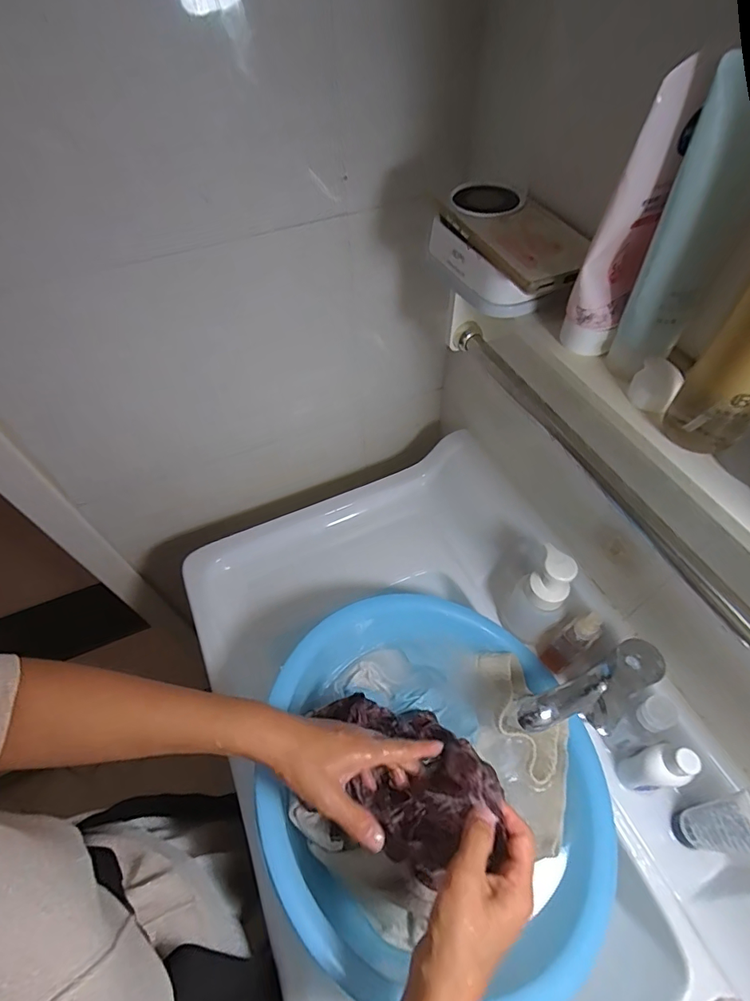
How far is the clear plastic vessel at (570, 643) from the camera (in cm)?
52.9
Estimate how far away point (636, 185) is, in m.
0.27
